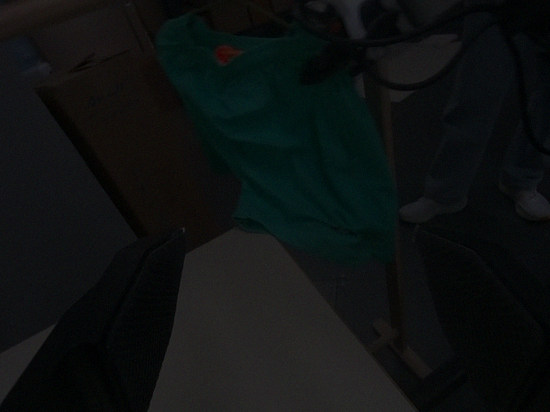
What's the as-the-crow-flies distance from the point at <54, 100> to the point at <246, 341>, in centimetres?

89.6

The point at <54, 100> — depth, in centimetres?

89.6

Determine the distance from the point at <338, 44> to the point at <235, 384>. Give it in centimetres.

31.3

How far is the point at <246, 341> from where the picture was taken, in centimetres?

33.8

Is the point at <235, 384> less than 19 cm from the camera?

Nope.

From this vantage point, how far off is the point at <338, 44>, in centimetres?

28.6

